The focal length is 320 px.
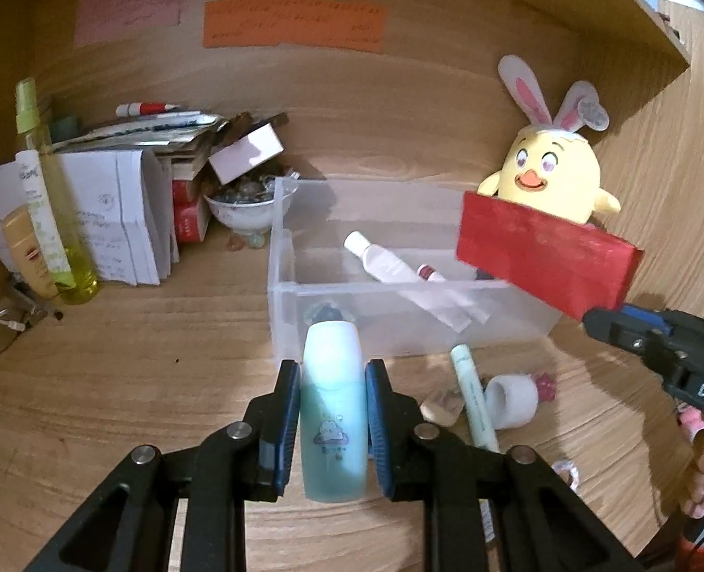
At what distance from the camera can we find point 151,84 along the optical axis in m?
0.269

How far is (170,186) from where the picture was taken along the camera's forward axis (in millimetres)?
258

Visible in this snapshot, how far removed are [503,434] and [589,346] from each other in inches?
6.78

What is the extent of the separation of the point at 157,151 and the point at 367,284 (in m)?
0.201

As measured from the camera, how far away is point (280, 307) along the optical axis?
179 mm

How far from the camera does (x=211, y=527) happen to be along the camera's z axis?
0.044 metres

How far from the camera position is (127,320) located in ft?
0.753

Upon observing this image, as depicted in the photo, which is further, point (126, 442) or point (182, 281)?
point (182, 281)

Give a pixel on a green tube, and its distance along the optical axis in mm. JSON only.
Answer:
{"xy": [473, 395], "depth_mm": 206}

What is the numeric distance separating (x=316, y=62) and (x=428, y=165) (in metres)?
0.208

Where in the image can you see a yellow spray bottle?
[52, 197]

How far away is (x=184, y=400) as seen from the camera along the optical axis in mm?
187

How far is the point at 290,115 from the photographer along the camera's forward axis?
1.127ft

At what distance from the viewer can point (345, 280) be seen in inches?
12.11

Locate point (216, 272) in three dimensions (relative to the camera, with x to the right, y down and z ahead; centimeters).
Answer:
(-13.2, -1.4, 29.4)

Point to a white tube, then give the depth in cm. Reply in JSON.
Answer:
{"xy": [386, 265], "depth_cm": 30.5}

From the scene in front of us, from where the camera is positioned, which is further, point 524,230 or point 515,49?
point 515,49

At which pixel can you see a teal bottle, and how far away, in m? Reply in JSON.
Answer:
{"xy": [333, 422], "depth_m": 0.104}

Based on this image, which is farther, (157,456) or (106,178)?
(106,178)

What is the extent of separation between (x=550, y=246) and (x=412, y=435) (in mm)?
153

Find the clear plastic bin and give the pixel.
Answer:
(282, 244)

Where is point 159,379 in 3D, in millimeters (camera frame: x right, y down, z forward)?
(-137, 68, 194)

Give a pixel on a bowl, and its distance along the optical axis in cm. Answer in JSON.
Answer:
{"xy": [245, 210], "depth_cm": 29.9}
